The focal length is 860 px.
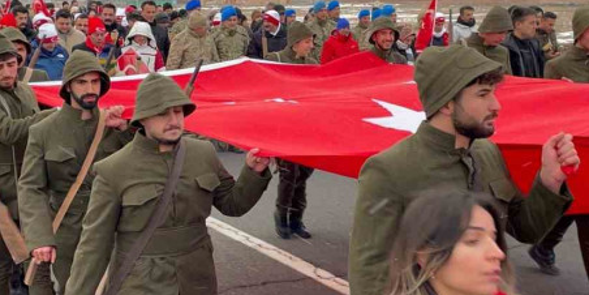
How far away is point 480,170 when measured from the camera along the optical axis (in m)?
3.51

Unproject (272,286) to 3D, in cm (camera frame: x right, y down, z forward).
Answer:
(-17, 107, 665)

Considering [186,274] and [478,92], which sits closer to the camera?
[478,92]

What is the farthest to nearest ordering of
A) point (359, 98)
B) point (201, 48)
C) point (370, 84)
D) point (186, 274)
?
point (201, 48)
point (370, 84)
point (359, 98)
point (186, 274)

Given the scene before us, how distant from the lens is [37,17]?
14.8 metres

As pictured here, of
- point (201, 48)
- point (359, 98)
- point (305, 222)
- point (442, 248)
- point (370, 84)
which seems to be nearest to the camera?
point (442, 248)

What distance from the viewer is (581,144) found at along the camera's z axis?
13.2 feet

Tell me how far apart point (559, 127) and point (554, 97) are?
78 centimetres

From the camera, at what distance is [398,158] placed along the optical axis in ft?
11.0

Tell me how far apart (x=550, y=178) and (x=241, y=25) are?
1235cm

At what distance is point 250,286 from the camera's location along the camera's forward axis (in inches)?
262

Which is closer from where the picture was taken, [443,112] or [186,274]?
[443,112]

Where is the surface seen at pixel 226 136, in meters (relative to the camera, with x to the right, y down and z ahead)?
(-0.37, -0.06, 4.69)

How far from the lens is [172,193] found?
412 centimetres

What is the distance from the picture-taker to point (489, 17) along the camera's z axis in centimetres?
707

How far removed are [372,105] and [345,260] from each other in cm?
214

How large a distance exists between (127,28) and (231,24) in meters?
3.39

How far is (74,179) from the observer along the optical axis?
511 cm

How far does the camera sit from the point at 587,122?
173 inches

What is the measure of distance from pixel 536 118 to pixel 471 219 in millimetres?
2700

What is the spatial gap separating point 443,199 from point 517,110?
9.55 feet

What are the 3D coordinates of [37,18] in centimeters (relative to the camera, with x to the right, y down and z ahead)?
(-439, -219, 1466)

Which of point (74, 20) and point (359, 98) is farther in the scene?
point (74, 20)
